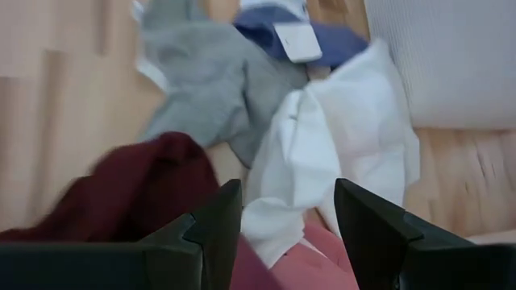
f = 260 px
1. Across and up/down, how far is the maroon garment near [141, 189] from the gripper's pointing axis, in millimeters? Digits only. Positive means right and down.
-87, 28
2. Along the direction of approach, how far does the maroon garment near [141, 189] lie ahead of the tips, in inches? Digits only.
1.9
